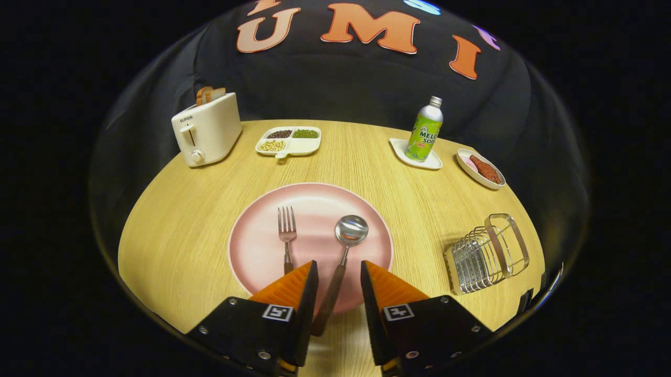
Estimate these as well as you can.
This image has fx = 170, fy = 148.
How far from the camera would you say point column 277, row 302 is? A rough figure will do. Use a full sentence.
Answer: The range from the camera to point column 277, row 302 is 8 centimetres.
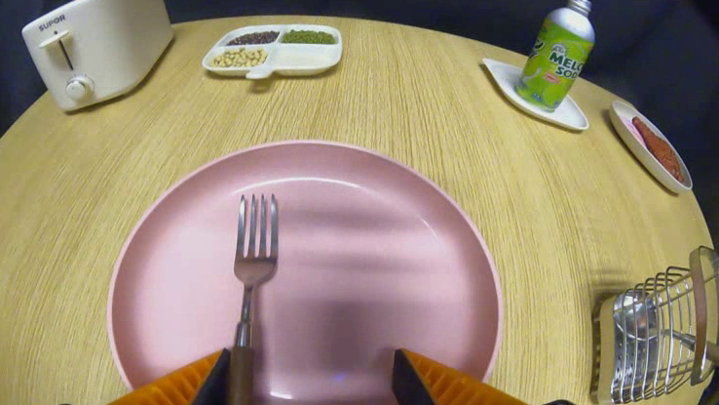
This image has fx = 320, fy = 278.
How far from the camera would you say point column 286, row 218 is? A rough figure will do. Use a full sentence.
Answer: The range from the camera to point column 286, row 218 is 18 centimetres.
